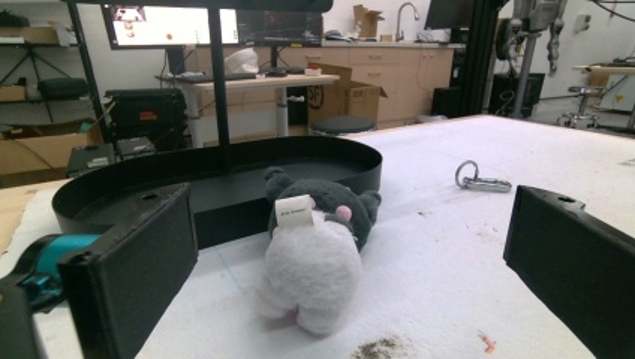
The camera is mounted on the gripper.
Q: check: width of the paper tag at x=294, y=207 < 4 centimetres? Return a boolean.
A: true
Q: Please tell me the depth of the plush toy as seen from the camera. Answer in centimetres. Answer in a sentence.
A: The plush toy sits about 14.7 centimetres away.
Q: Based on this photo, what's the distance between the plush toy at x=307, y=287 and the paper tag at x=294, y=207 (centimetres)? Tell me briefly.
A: Just about 3.9 centimetres.
